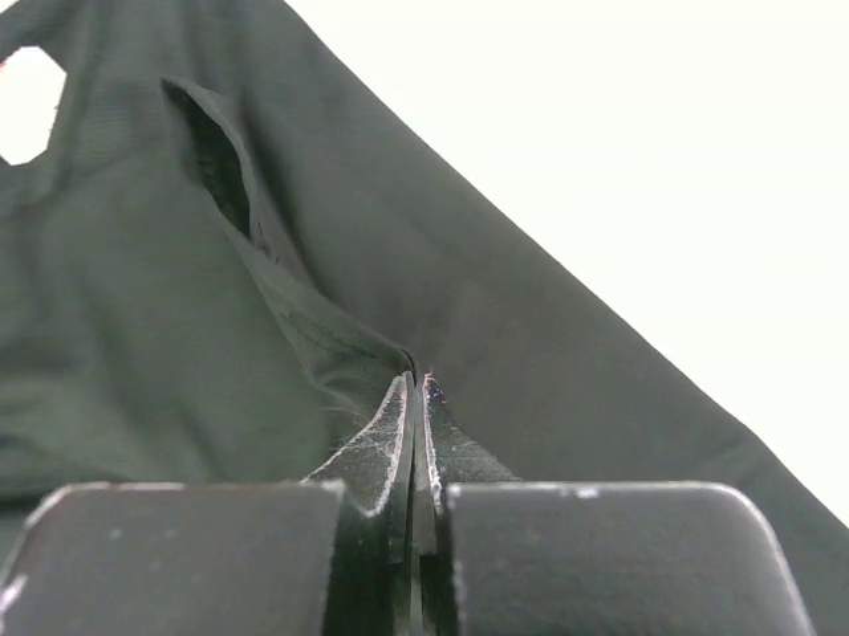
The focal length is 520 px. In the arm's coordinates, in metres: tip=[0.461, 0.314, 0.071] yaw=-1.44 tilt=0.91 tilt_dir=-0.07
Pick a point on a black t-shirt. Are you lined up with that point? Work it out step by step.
Black t-shirt: pixel (234, 244)
Spot straight below the gripper: (386, 377)
Error right in the picture ≈ -0.055 m
Error up in the picture ≈ 0.049 m
Picture right, in the arm's axes = (cos(yaw), sin(yaw)) = (cos(-1.44), sin(-1.44)) = (0.130, -0.991)
Picture up, in the arm's axes = (-sin(yaw), cos(yaw)) = (0.991, 0.130)
Move = error right × picture right + error up × picture up = -0.055 × (0.130, -0.991) + 0.049 × (0.991, 0.130) = (0.041, 0.061) m
New position = tip + move = (0.461, 0.314) + (0.041, 0.061) = (0.502, 0.375) m
Distance to move = √(0.041² + 0.061²) = 0.073 m
Lined up (within 0.02 m)? 0.073 ≥ 0.02, so no
